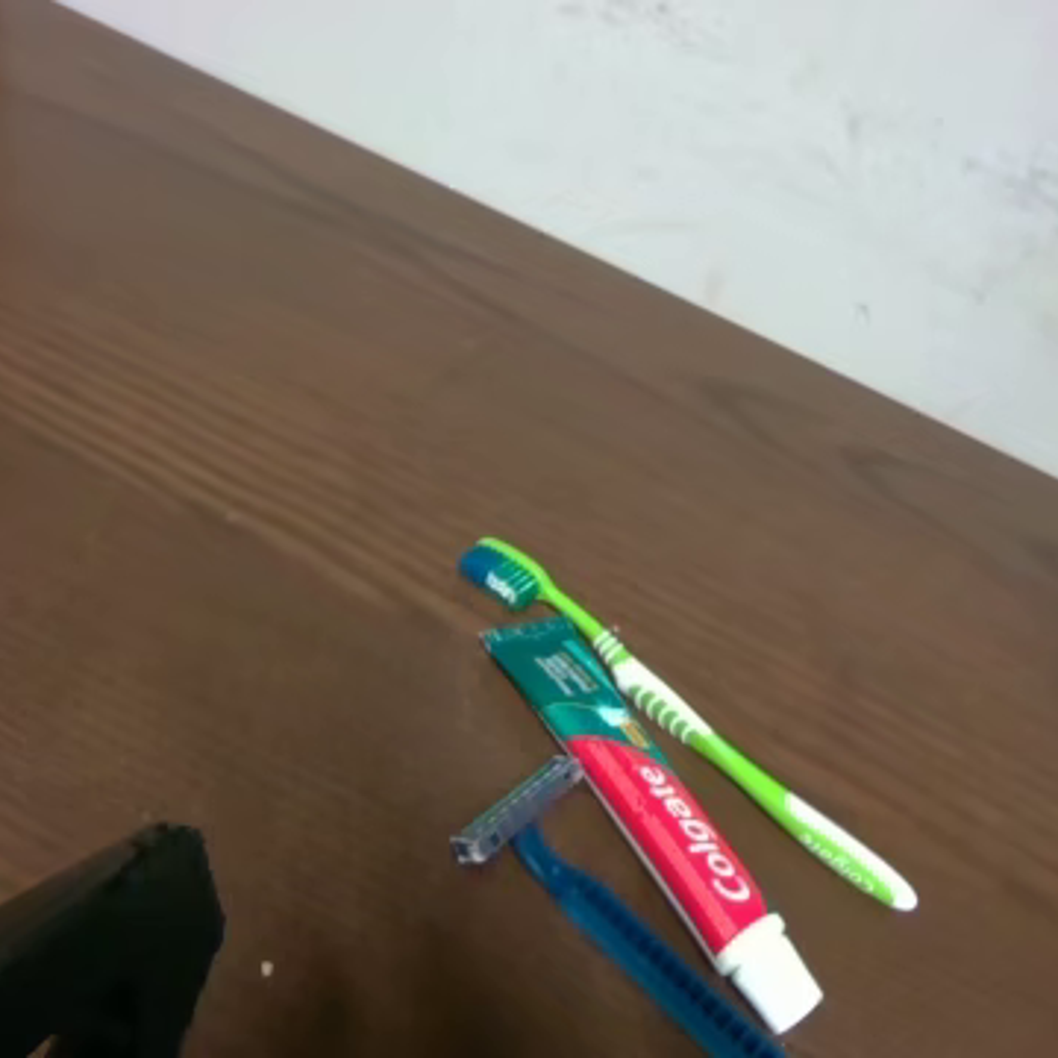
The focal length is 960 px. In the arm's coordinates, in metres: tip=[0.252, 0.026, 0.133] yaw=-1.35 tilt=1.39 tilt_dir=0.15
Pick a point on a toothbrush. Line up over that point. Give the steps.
Toothbrush: at (498, 562)
Spot straight below the gripper: below the image
Gap right in the image ≈ 0.001 m
Gap up in the image ≈ 0.204 m
Image right, in the arm's axes = (cos(yaw), sin(yaw)) = (cos(-1.35), sin(-1.35)) = (0.219, -0.976)
Image up, in the arm's axes = (-sin(yaw), cos(yaw)) = (0.976, 0.219)
Move = gap right * image right + gap up * image up = 0.001 * (0.219, -0.976) + 0.204 * (0.976, 0.219) = (0.199, 0.044) m
Target = tip + move = (0.252, 0.026) + (0.199, 0.044) = (0.451, 0.070) m
Distance to move = sqrt(0.199^2 + 0.044^2) = 0.204 m
Lined up before the move (within 0.02 m)? 0.204 >= 0.02, so no
